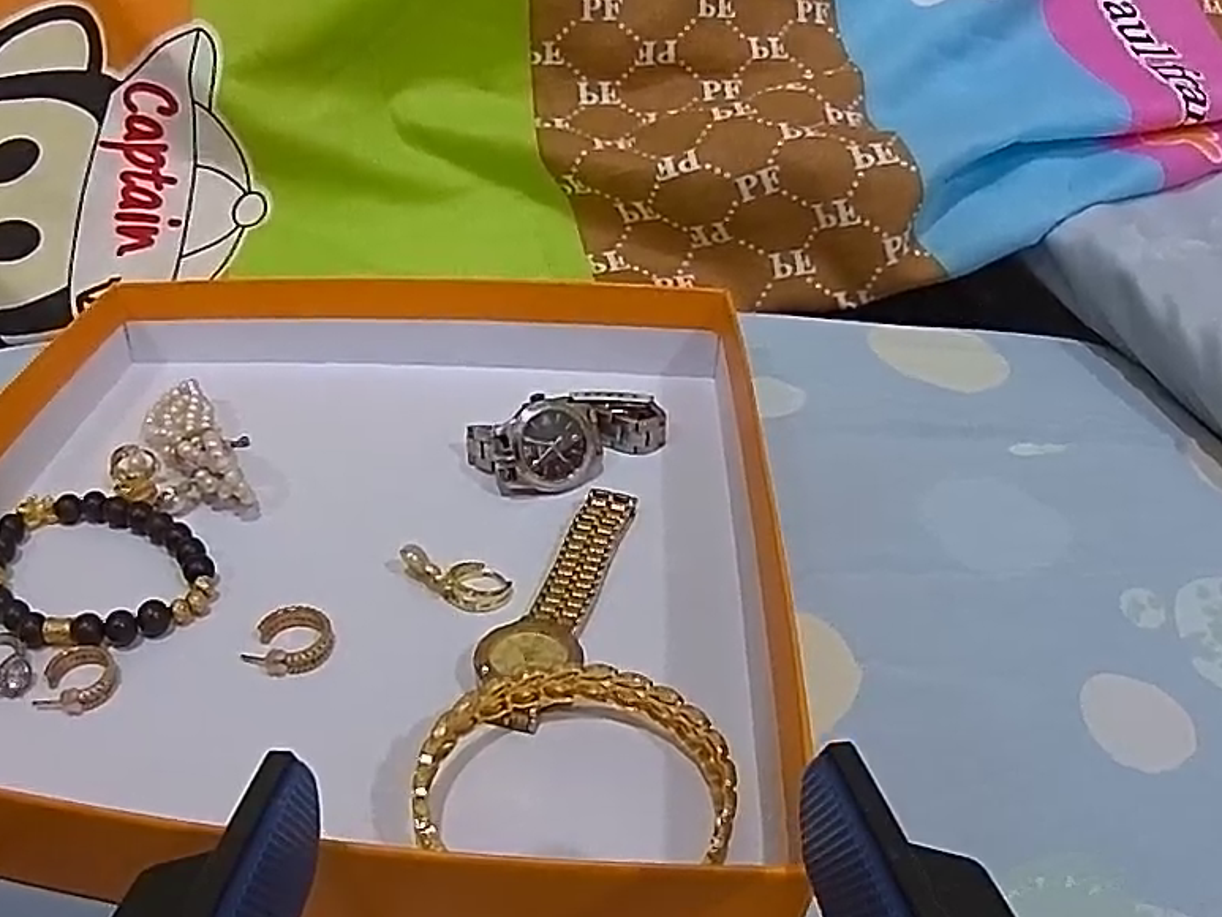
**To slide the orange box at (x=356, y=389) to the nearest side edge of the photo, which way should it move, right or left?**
left

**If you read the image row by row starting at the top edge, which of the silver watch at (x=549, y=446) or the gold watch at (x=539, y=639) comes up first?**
the silver watch

